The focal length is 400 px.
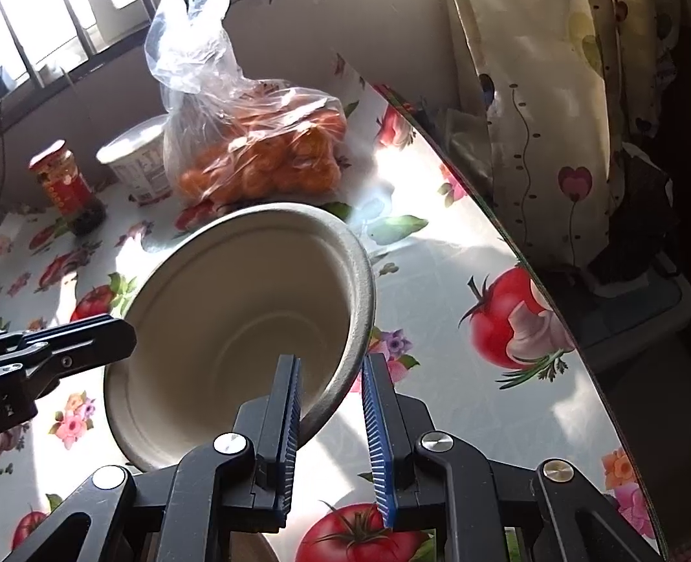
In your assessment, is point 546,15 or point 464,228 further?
point 546,15

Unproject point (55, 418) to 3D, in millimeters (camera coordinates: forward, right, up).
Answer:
(263, -249, -123)

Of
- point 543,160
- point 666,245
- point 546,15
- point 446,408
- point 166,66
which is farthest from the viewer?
point 666,245

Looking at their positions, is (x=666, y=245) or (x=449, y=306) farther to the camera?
(x=666, y=245)

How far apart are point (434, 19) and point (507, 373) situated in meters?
0.601

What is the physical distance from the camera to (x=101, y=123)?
0.593 metres

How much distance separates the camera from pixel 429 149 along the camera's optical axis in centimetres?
33.3

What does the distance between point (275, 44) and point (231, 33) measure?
0.078 metres

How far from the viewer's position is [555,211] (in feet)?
1.378

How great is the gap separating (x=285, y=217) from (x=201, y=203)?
306 mm

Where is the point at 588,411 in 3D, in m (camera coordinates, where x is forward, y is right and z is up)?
(0.173, 0.128, -0.069)

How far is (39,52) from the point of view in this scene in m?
0.506

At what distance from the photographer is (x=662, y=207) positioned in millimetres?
465

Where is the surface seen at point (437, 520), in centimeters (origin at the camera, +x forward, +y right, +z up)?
(6.8, 1.9, -4.8)

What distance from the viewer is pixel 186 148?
397 mm

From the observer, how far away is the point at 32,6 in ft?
1.430

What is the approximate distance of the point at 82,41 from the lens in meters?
0.497

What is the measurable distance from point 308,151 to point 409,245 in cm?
14.3

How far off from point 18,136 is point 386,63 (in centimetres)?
73.5

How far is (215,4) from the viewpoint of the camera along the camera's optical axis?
10.64 inches

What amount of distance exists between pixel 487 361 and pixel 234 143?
0.324m

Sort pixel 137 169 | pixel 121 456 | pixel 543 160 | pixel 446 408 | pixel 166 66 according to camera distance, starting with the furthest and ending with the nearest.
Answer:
1. pixel 137 169
2. pixel 543 160
3. pixel 166 66
4. pixel 121 456
5. pixel 446 408

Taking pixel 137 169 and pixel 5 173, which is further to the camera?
pixel 5 173
